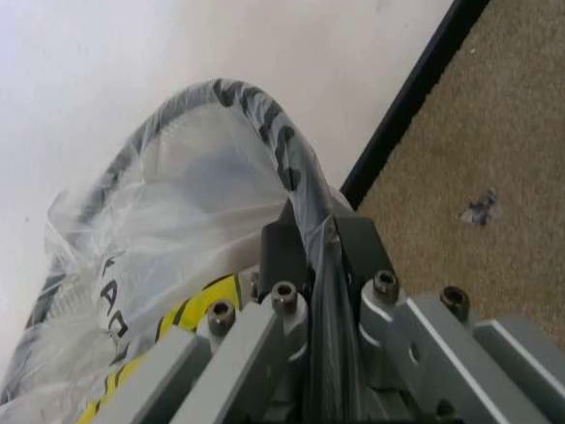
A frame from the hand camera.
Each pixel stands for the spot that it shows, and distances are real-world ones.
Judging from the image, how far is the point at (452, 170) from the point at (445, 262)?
0.099 meters
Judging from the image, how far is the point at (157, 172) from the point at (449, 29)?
0.455 meters
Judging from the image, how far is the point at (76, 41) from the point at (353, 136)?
0.362 meters
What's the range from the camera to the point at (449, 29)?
0.455 meters
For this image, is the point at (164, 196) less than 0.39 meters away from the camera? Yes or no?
Yes
